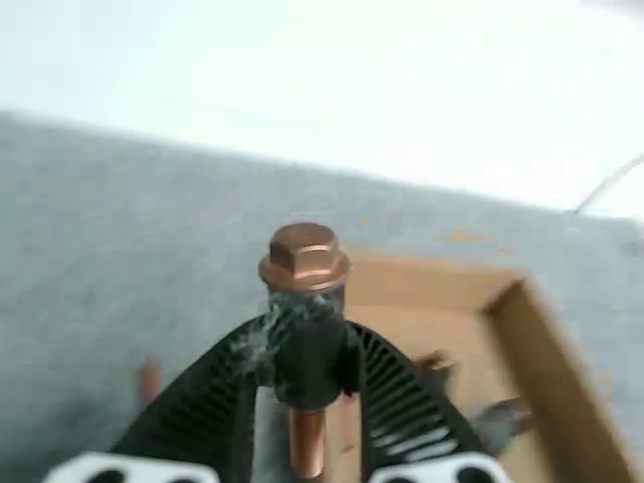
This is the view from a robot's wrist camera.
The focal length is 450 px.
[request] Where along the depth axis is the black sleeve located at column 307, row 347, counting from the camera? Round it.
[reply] 4 inches
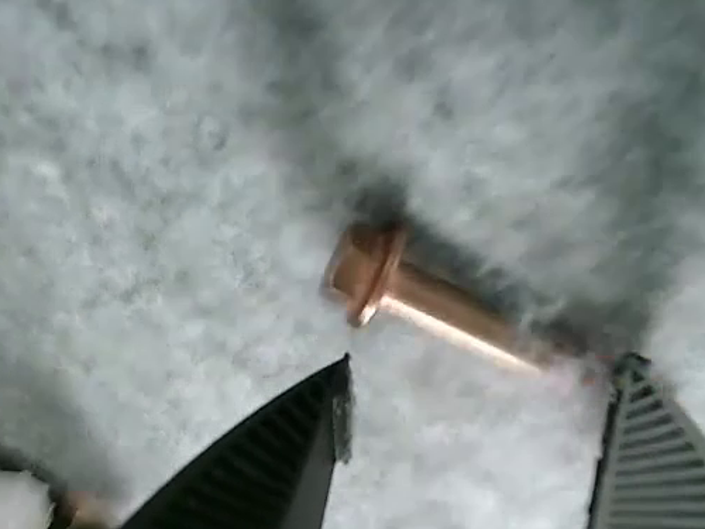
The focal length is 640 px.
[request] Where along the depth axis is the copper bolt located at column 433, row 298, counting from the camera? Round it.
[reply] 6 inches
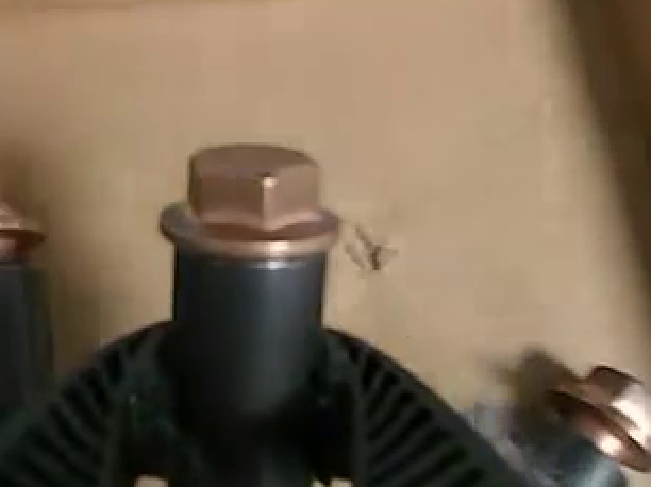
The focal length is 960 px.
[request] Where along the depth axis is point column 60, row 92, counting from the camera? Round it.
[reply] 7 inches
